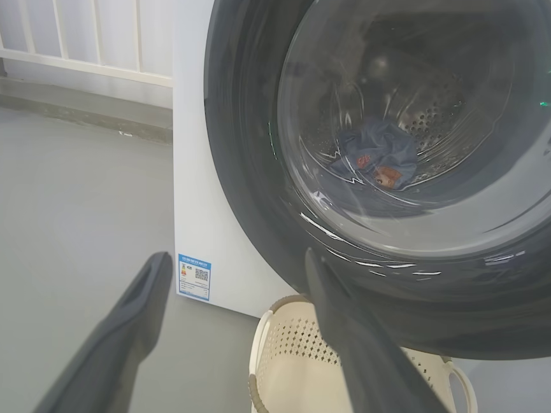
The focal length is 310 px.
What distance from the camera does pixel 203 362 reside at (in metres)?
0.531

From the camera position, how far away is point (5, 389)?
15.74 inches

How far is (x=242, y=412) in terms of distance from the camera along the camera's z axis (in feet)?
1.551

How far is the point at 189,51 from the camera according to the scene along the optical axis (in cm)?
44.1

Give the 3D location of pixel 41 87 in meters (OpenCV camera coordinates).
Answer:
(-1.056, -0.544, 1.320)

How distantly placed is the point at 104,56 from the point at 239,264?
1.137 meters

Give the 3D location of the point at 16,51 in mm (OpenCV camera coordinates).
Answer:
(-1128, -684, 1254)

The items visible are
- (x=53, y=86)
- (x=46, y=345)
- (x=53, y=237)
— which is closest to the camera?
(x=46, y=345)

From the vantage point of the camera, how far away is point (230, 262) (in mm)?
597

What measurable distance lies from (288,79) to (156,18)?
3.136ft

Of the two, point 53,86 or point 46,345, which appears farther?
point 53,86

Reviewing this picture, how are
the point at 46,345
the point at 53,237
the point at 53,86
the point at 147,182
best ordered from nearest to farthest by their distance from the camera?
the point at 46,345, the point at 53,237, the point at 147,182, the point at 53,86

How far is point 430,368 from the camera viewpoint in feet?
1.545

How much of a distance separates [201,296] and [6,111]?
125.8 cm

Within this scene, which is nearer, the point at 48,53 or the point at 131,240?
the point at 131,240

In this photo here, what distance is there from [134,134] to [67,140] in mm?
239

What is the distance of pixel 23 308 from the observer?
1.694 feet

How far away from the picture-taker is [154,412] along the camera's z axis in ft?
1.435

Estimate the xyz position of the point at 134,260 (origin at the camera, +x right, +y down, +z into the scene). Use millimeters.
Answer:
(-325, 125, 685)

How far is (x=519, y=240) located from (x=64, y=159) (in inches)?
47.07

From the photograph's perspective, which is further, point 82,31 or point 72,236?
point 82,31

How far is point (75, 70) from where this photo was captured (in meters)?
1.301

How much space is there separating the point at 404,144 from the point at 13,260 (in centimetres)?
80.1
